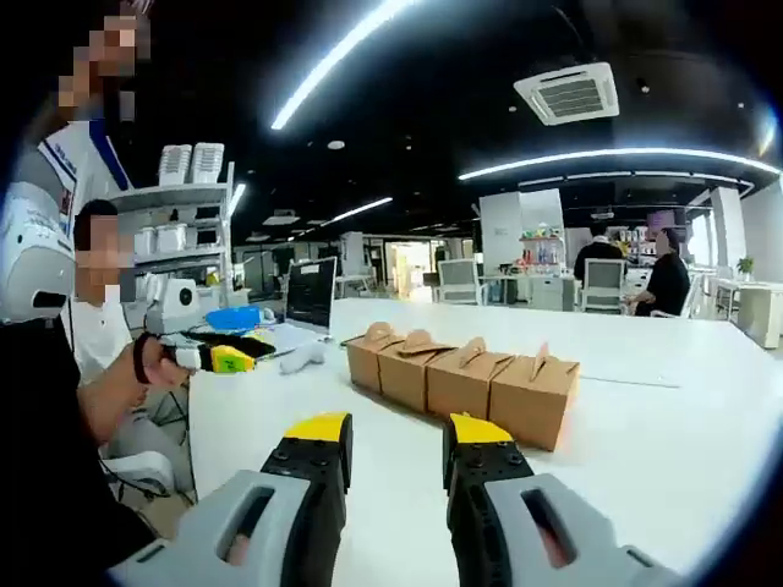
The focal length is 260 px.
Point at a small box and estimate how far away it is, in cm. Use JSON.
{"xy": [404, 361], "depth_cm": 37.6}
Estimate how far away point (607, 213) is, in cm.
401.3
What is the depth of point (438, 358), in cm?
36.8
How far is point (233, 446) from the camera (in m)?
0.261
